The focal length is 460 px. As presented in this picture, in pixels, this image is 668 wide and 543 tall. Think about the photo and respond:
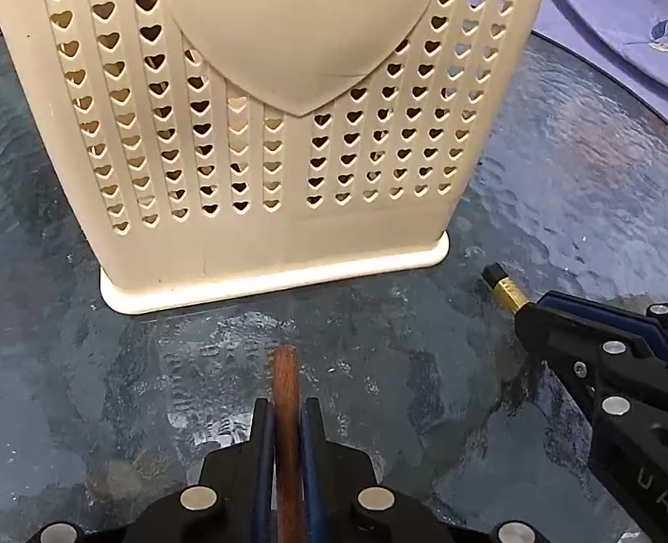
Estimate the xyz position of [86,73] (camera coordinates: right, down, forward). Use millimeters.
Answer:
(-52, -44, 80)

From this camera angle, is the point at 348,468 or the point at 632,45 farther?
the point at 632,45

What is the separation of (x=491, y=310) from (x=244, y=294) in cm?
9.3

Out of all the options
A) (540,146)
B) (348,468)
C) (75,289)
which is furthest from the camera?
(540,146)

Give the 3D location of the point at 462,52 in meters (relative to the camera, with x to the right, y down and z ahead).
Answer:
(0.035, -0.058, 0.107)

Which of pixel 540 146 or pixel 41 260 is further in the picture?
pixel 540 146

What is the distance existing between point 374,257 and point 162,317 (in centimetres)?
7.9

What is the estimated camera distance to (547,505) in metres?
0.121

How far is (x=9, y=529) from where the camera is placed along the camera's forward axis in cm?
9.3

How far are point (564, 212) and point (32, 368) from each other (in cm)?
24.9

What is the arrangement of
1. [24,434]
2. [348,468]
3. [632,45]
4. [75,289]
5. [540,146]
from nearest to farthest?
1. [348,468]
2. [24,434]
3. [75,289]
4. [540,146]
5. [632,45]

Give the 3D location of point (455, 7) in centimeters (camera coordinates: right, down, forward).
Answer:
(3.0, -6.3, 9.3)

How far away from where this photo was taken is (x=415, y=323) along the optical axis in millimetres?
160

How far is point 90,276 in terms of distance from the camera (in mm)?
157

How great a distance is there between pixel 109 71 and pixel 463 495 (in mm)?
147

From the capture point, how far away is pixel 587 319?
0.130m

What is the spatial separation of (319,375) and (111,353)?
0.231 ft

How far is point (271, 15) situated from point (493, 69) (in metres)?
0.063

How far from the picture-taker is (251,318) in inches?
6.03

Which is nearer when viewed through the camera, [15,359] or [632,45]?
[15,359]

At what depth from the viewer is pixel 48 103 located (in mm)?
82

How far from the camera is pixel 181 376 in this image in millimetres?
136

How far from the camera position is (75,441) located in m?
0.116
